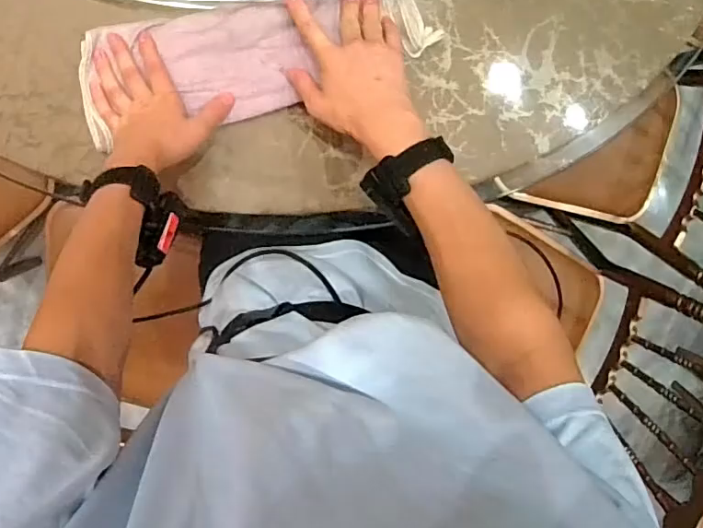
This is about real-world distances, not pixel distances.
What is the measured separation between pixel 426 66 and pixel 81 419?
1.536 ft

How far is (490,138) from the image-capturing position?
1.961 ft

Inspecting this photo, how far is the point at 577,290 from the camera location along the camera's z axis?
103.6 cm

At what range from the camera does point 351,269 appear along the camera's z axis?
53.2 cm

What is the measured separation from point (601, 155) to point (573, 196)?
0.096 m

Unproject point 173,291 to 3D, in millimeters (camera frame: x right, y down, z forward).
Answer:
(-300, 50, 932)

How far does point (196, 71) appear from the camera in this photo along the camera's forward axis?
0.516 m

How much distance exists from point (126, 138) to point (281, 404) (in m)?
0.302

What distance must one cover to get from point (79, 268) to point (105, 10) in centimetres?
30.3

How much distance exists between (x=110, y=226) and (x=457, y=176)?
264 mm

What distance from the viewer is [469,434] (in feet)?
1.086

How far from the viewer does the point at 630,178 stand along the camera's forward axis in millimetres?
999

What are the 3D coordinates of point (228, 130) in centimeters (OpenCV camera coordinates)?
(-12.3, -13.5, 55.5)

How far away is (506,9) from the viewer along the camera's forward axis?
1.826 ft

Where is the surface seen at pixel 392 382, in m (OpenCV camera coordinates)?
(0.029, 0.077, 0.368)

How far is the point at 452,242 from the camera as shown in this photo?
16.01 inches

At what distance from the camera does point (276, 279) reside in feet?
1.716
